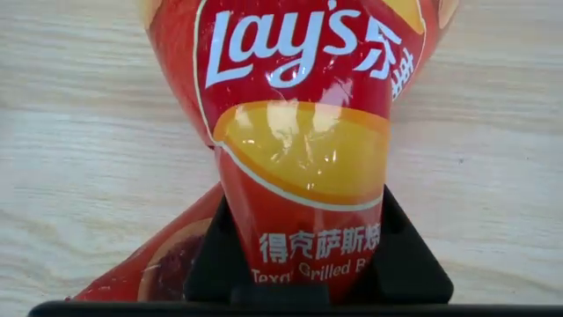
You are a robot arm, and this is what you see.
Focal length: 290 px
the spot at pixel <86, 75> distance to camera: 19.9 cm
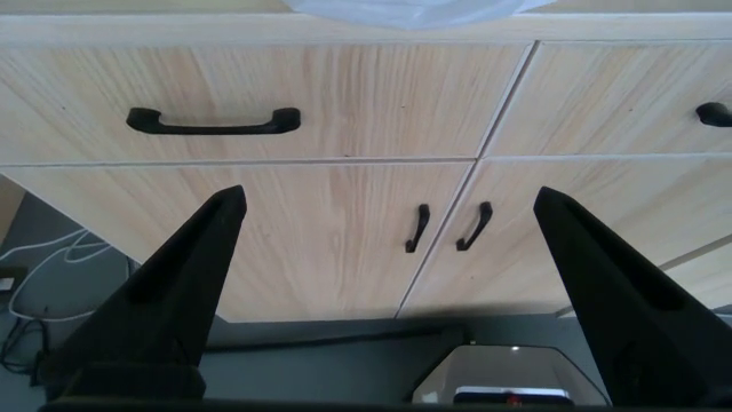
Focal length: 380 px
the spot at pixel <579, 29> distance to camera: 23.6 cm
